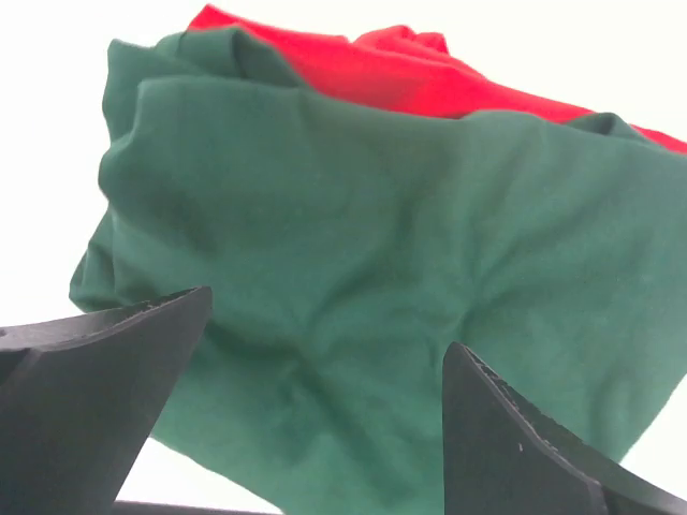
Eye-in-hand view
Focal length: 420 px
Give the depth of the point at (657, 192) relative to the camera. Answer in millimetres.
Looks like 213 millimetres.
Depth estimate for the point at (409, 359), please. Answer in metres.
The depth is 0.224 metres.
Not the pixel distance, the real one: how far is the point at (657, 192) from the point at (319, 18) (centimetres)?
Roughly 20.0 centimetres in a straight line.
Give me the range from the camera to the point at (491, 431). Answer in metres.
The camera is 0.104 metres from the point at (491, 431).
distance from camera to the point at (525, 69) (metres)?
Depth: 0.231 metres.
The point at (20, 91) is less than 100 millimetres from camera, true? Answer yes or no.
No.
